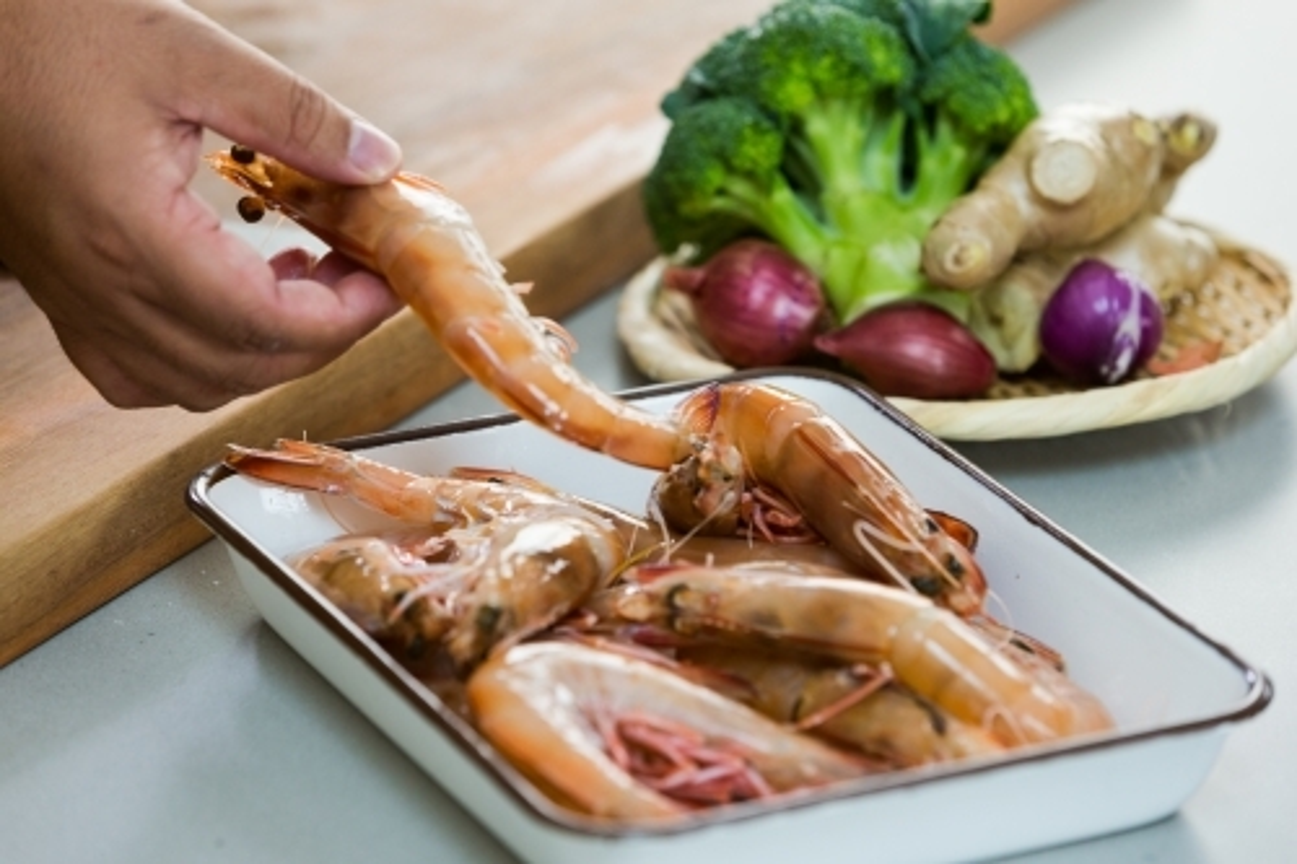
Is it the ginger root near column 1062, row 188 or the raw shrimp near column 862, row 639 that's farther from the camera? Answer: ginger root
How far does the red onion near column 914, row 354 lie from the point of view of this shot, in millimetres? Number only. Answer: 939
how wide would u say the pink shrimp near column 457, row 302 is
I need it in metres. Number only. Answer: 0.027
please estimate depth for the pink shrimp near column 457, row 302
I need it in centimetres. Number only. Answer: 79.3
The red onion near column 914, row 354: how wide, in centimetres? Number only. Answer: 3.0
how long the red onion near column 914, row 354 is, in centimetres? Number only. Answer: 5.8
